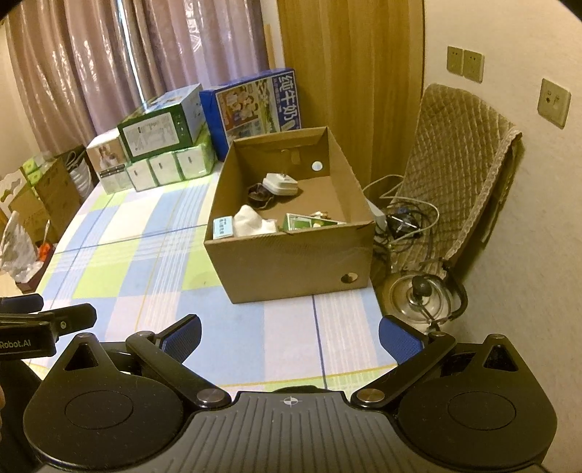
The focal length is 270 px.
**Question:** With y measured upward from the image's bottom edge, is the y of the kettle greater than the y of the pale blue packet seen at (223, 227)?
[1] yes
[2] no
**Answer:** 2

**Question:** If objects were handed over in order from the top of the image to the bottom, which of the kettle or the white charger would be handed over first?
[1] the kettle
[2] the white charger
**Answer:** 2

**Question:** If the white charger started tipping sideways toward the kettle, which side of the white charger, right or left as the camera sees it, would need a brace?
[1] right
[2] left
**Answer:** 1

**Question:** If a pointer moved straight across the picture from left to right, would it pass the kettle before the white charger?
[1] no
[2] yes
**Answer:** 1

